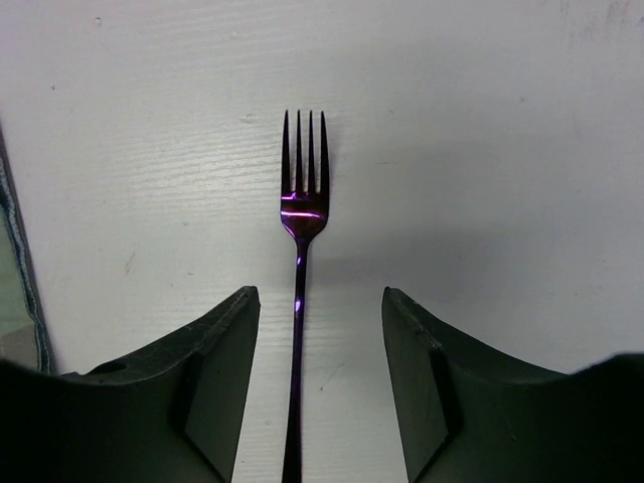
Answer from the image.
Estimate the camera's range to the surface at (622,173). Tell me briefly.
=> The depth of the surface at (622,173) is 18.2 cm.
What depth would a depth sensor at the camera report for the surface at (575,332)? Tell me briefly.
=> The depth of the surface at (575,332) is 19.4 cm.
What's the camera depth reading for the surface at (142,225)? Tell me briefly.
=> The surface at (142,225) sits 20.0 cm from the camera.
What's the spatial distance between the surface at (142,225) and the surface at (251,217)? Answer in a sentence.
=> The distance separating the surface at (142,225) and the surface at (251,217) is roughly 5.6 cm.
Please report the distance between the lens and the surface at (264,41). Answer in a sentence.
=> The photo places the surface at (264,41) at a depth of 18.3 cm.
